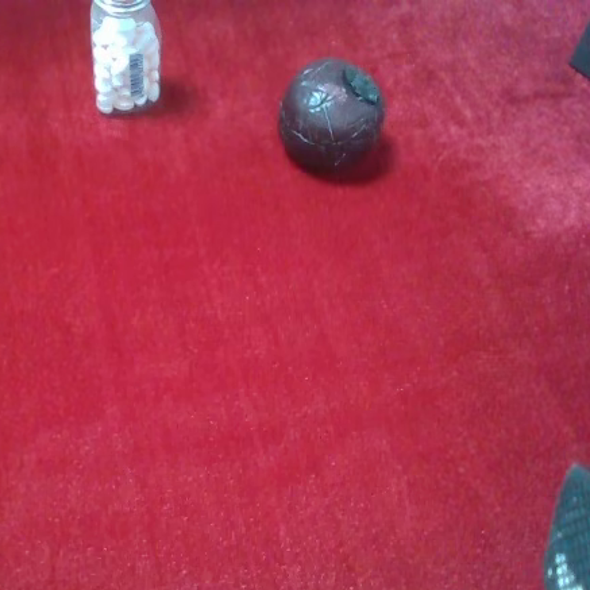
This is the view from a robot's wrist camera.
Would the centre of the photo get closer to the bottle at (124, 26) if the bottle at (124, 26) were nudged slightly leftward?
no

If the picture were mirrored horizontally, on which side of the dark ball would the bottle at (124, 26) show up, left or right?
right

